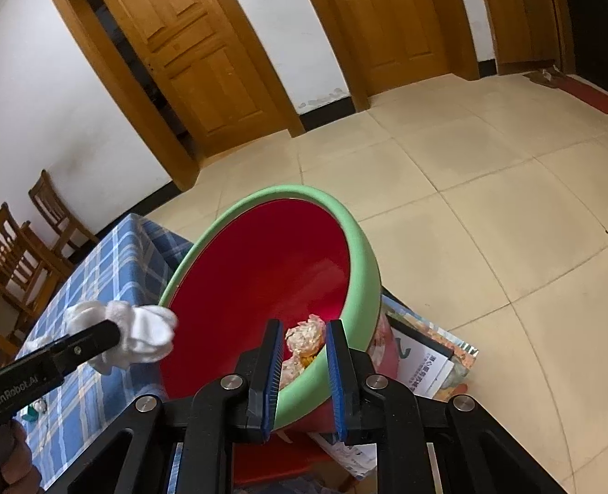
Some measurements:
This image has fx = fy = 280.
The point at <253, 245> sits 0.35 m from the camera.
The wad seen at <139, 337> sits 0.16 m from the camera.
The point at <418, 24> sits 1.39 m from the camera.
The point at <228, 121> sits 1.91 m from the camera.
